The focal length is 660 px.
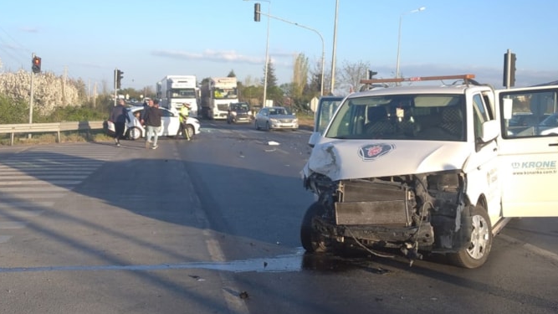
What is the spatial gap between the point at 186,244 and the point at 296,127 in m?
33.1

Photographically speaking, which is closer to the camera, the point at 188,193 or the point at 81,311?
the point at 81,311

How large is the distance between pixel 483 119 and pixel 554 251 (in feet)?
6.10

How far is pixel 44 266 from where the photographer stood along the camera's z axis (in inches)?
289

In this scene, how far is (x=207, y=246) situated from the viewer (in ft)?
27.7

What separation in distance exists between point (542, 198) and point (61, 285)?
569cm

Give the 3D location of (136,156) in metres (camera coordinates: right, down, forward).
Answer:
(-4.54, -0.03, 21.04)

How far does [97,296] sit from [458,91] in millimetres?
4666

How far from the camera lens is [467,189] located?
22.3 ft

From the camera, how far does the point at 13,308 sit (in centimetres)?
578

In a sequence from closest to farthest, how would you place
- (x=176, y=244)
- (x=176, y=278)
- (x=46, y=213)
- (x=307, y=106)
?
(x=176, y=278), (x=176, y=244), (x=46, y=213), (x=307, y=106)

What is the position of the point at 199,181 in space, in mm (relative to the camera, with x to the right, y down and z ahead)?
(-1818, 555, 15073)

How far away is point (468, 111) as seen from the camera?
7.55 metres

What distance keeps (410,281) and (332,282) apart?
2.61ft

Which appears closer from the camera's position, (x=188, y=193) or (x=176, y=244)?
(x=176, y=244)

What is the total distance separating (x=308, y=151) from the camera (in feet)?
79.2

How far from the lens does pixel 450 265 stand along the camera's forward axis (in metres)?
7.27

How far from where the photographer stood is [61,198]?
12318 mm

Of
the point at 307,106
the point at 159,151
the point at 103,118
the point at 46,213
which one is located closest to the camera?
the point at 46,213

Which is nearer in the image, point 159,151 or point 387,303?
point 387,303

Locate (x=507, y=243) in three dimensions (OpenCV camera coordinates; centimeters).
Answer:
(299, 113, 858)

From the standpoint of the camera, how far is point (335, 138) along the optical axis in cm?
799

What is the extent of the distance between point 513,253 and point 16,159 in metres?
15.8
